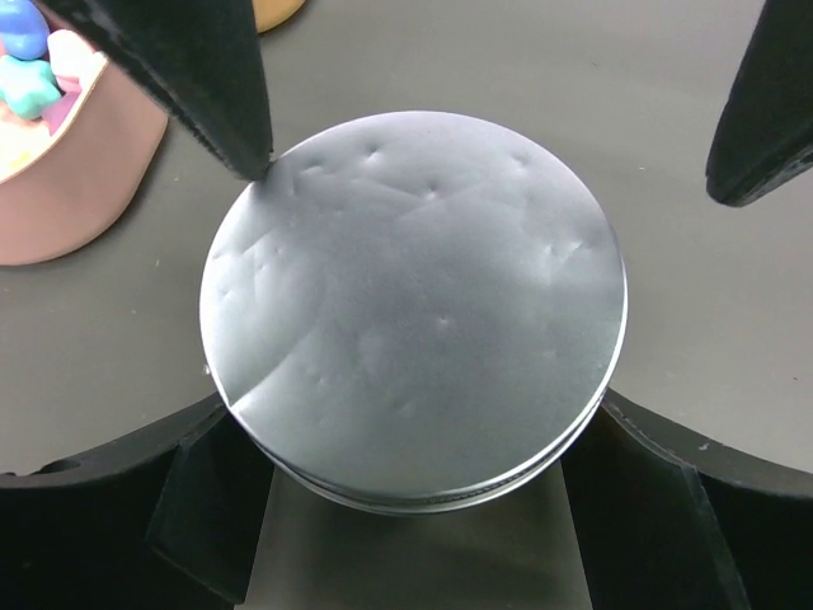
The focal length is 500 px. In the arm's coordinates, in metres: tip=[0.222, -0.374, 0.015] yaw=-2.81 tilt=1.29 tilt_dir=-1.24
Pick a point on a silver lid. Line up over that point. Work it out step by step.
Silver lid: at (413, 305)
Spot straight below the gripper: (416, 369)
Error right in the image ≈ 0.002 m
Error up in the image ≈ -0.007 m, after correcting for the viewing angle (in raw pixels, the point is above the landing spot)
Image right, in the arm's axes = (cos(yaw), sin(yaw)) = (cos(-2.81), sin(-2.81)) = (-0.946, -0.326)
Image up, in the arm's axes = (-sin(yaw), cos(yaw)) = (0.326, -0.946)
Move = error right × image right + error up × image up = 0.002 × (-0.946, -0.326) + (-0.007) × (0.326, -0.946) = (-0.004, 0.006) m
Goal = tip + move = (0.222, -0.374) + (-0.004, 0.006) = (0.218, -0.368) m
Distance to move = √((-0.004)² + 0.006²) = 0.007 m
Lined up before moving (within 0.02 m)? 0.007 < 0.02, so yes
